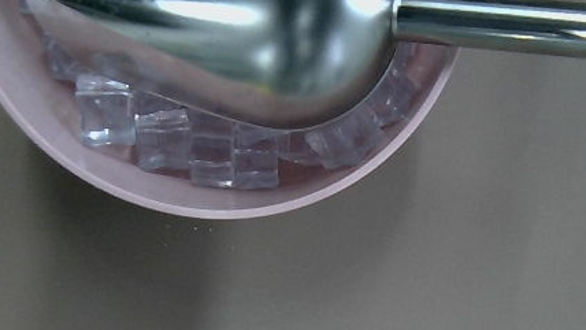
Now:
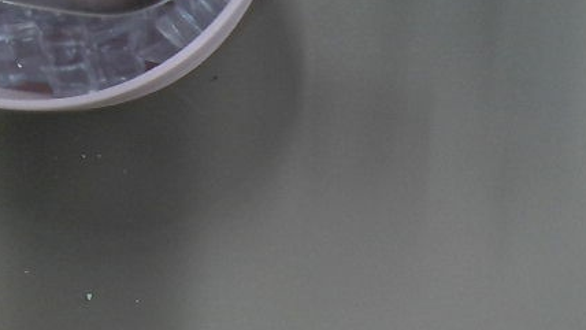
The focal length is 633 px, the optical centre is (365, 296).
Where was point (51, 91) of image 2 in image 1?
[189, 178]
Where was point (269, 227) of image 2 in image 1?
[363, 318]
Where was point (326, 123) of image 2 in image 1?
[431, 226]
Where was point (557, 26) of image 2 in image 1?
out of view
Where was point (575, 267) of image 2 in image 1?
out of view
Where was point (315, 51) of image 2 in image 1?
[431, 157]
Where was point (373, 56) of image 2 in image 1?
[484, 169]
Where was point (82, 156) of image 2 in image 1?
[194, 228]
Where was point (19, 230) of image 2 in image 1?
[123, 291]
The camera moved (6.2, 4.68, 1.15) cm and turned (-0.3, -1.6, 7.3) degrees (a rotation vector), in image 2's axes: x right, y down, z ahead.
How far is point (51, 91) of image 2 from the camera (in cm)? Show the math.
Same point in image 1: (189, 178)
Lens distortion: small
Corrected for the turn = (189, 178) rotated by (0.3, 1.6, -7.3) degrees = (194, 198)
Disparity in x = 194 − 51 = 143 px
Pixels from centre = 194 − 365 = -171 px
Depth = (focal length × move right − pixels from centre × move ahead) ÷ disparity = (633 × 6.2 − (-171) × 1.15) ÷ 143 = (3924.6 − (-196.65)) ÷ 143 = 4121.25 ÷ 143 = 28.8 cm
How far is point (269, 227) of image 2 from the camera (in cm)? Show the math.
Same point in image 1: (363, 318)
Lens distortion: small
Corrected for the turn = (363, 318) rotated by (0.3, 1.6, -7.3) degrees = (383, 314)
Disparity in x = 383 − 269 = 114 px
Pixels from centre = 383 − 365 = 18 px
Depth = (focal length × move right − pixels from centre × move ahead) ÷ disparity = (633 × 6.2 − 18 × 1.15) ÷ 114 = (3924.6 − 20.7) ÷ 114 = 3903.9 ÷ 114 = 34.2 cm
